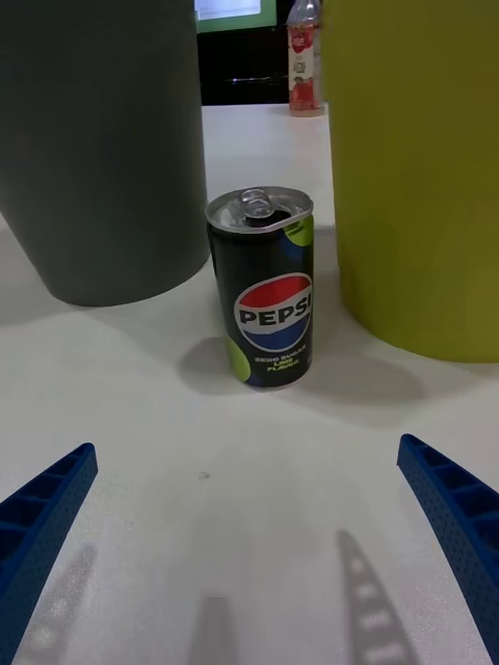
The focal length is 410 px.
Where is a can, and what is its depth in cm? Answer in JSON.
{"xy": [262, 255], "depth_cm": 18.6}
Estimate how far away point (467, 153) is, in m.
0.169
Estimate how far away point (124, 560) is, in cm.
17.0
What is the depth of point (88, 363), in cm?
27.8
